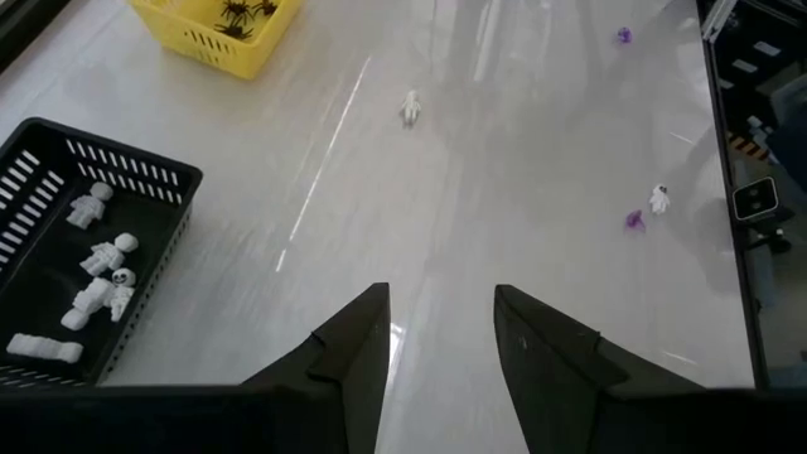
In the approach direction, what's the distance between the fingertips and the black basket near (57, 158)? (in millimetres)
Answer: 182 millimetres.
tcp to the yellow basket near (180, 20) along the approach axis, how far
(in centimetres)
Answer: 26.6 centimetres.
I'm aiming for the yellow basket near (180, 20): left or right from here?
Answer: Left.
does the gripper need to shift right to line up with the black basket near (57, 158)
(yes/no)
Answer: No.
